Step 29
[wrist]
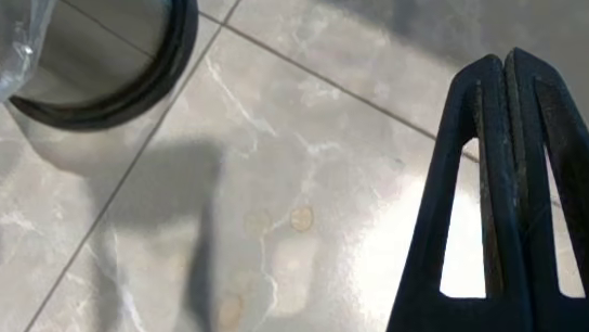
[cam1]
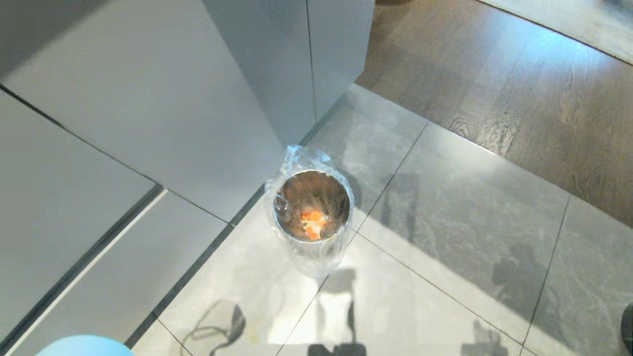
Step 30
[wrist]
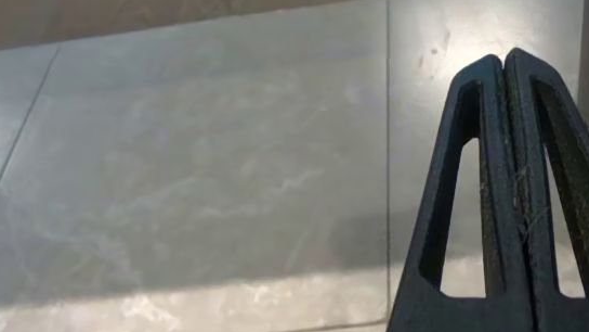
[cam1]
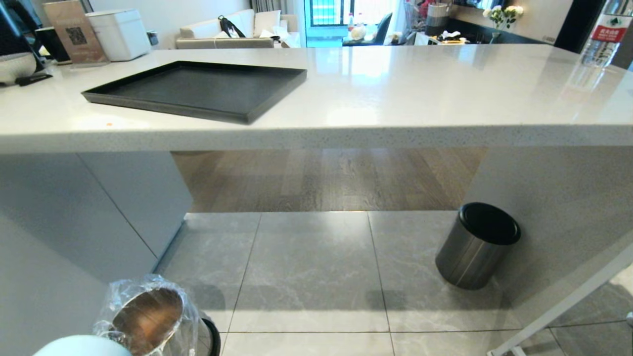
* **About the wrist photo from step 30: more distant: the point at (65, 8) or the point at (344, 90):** point at (65, 8)
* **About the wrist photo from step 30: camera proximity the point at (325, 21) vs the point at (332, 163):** point at (332, 163)
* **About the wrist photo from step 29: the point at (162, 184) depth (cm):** 74.0
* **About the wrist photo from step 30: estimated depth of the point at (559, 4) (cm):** 101.8
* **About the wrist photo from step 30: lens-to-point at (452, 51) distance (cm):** 102.2
